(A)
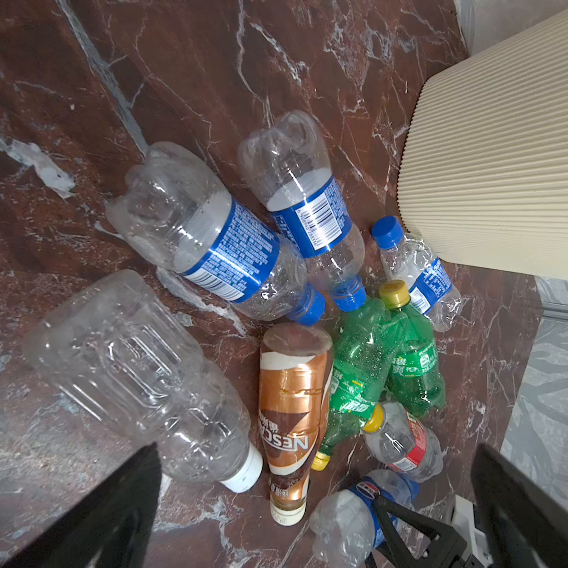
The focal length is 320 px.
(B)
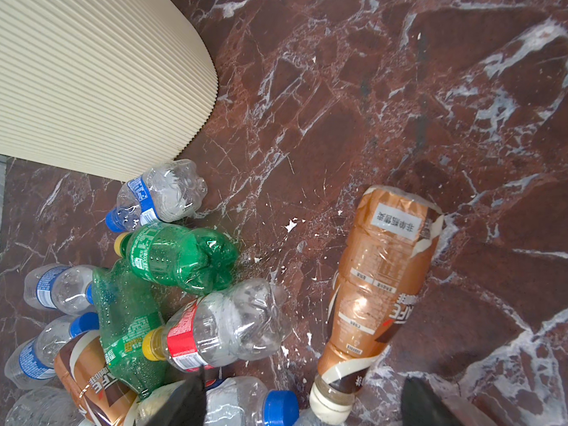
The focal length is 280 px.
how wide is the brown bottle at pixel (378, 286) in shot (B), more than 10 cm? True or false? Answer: false
